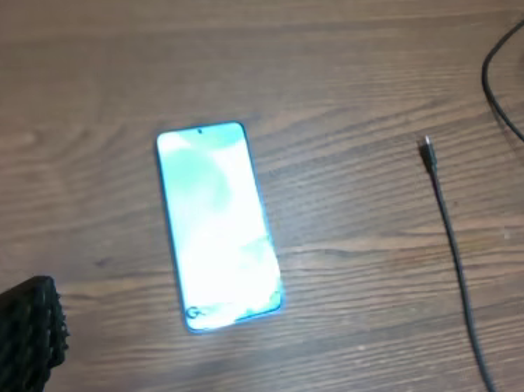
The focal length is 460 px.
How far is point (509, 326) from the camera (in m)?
0.382
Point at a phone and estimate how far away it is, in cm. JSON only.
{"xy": [226, 258], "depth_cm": 35.0}
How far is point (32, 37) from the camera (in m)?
0.391
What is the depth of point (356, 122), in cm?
42.2
